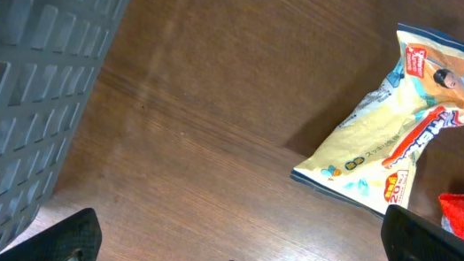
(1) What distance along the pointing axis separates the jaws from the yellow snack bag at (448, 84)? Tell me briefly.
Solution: Something like 15.3 centimeters.
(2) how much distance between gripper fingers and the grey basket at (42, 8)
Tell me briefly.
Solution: 15.9 centimeters, roughly.
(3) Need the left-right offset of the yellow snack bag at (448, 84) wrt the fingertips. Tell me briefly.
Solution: 17.0 centimeters right, more or less.
